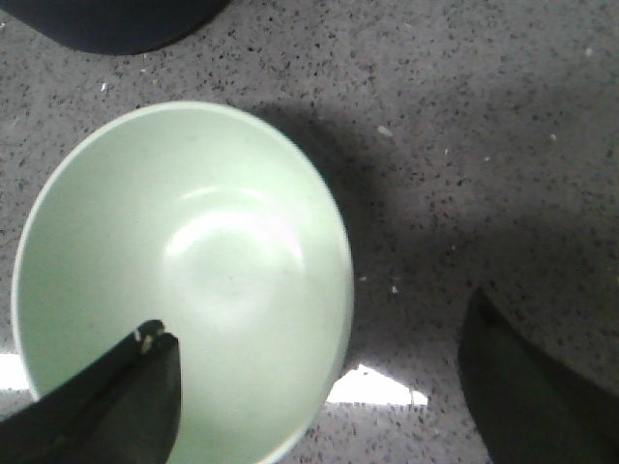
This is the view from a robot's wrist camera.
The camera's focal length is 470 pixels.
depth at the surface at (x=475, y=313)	11 cm
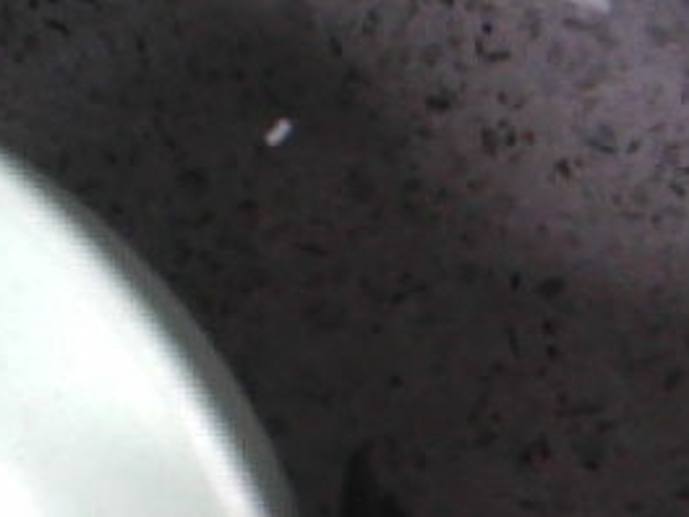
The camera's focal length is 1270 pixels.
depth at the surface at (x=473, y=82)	14 cm
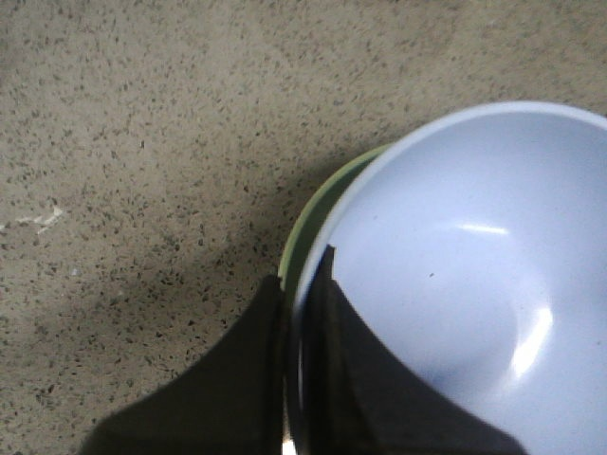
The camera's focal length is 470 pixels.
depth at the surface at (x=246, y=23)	24 cm
